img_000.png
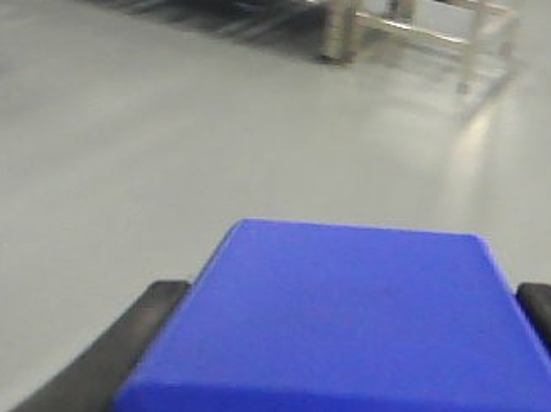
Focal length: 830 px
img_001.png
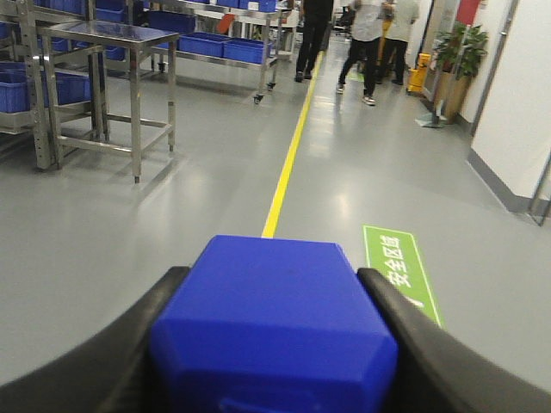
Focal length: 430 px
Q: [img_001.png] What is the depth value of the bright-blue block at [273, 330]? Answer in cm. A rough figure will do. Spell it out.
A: Eight centimetres
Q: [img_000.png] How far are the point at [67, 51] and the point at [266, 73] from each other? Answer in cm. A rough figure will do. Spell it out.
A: Sixty-nine centimetres
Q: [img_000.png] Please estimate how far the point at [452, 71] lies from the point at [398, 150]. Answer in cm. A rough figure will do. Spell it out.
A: Seventy-eight centimetres
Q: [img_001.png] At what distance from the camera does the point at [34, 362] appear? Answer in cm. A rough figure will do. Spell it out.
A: One hundred twenty-eight centimetres
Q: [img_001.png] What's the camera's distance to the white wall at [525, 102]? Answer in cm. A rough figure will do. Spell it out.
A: Two hundred eighty-four centimetres
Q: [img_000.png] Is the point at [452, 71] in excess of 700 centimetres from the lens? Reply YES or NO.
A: NO
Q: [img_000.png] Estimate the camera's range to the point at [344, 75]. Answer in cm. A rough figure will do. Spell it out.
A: Two hundred ninety-nine centimetres
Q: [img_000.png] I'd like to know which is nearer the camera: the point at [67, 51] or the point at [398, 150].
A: The point at [398, 150]
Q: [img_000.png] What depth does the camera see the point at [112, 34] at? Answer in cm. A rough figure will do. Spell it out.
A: Three hundred thirteen centimetres
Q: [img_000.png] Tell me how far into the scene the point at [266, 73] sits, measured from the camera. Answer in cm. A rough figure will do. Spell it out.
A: Two hundred ninety-four centimetres
